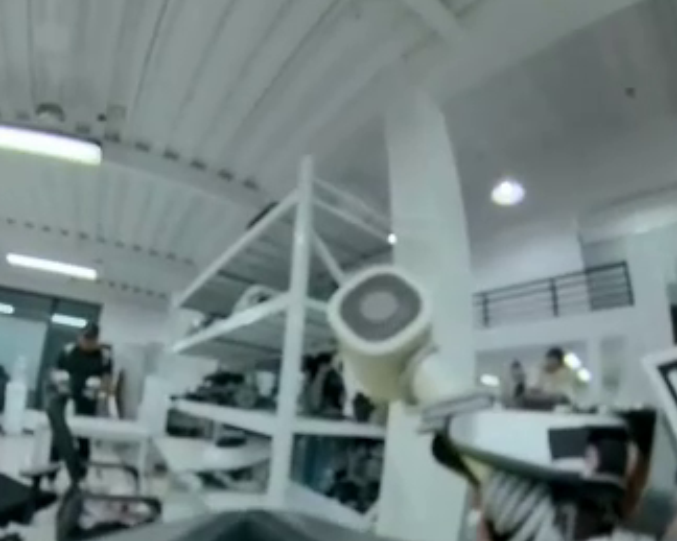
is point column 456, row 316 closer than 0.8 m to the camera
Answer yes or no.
no
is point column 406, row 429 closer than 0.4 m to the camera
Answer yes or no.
no
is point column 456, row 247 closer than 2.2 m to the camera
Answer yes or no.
yes
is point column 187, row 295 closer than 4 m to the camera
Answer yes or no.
yes
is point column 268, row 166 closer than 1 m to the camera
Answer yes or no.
no
